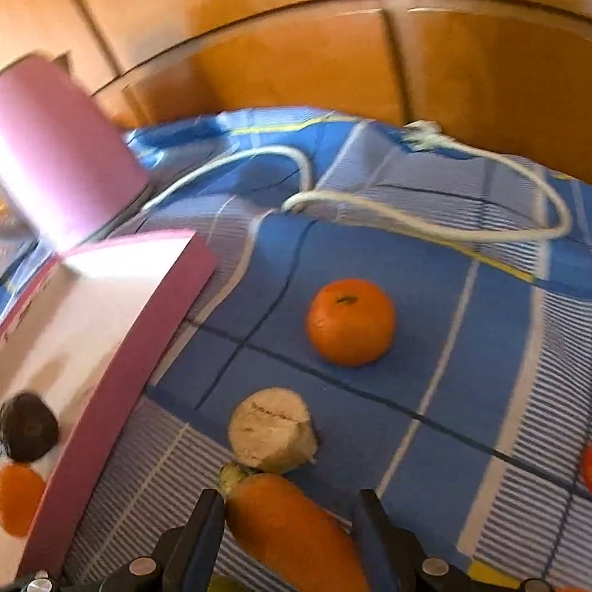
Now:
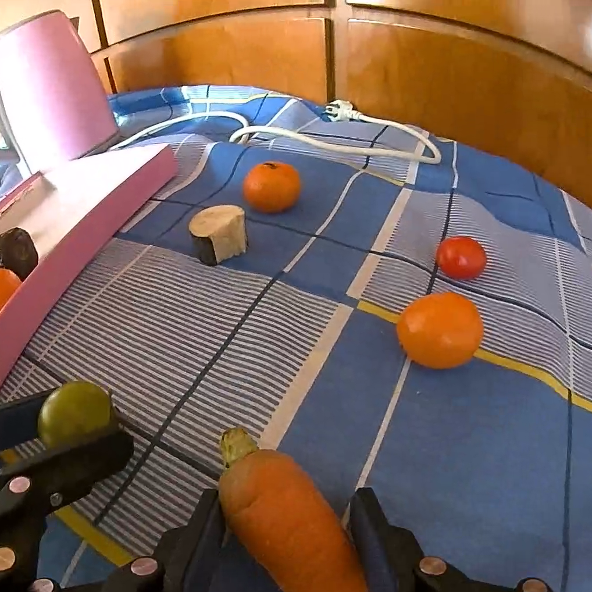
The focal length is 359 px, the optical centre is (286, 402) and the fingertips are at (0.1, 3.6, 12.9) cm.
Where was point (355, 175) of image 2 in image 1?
[468, 271]
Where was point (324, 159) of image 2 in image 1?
[419, 239]
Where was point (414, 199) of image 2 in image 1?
[549, 312]
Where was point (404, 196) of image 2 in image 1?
[536, 309]
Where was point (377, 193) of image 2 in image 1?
[501, 310]
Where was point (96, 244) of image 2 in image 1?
[121, 414]
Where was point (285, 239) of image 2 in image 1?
[375, 427]
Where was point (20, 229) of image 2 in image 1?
[25, 395]
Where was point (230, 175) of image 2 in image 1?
[289, 275]
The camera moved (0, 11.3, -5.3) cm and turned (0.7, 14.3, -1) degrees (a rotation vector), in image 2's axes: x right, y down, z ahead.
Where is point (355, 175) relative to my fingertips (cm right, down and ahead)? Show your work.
Same point in image 1: (468, 271)
Lens distortion: too large to triangulate
Depth by eye ≈ 23.7 cm
Right of the camera ≈ 5.4 cm
Down from the camera ≈ -17.9 cm
Offset = (right, down, depth) - fingertips = (5.4, -17.9, 23.7) - (0.1, 3.6, 12.9) = (5.3, -21.5, 10.8) cm
Between the fingers? no
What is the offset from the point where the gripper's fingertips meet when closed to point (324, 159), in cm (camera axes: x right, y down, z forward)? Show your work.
Same point in image 1: (419, 239)
Lens distortion: too large to triangulate
Depth by eye ≈ 24.5 cm
Right of the camera ≈ 3.1 cm
Down from the camera ≈ -20.1 cm
Offset = (right, down, depth) - fingertips = (3.1, -20.1, 24.5) - (0.1, 3.6, 12.9) = (3.0, -23.7, 11.6) cm
Between the fingers? no
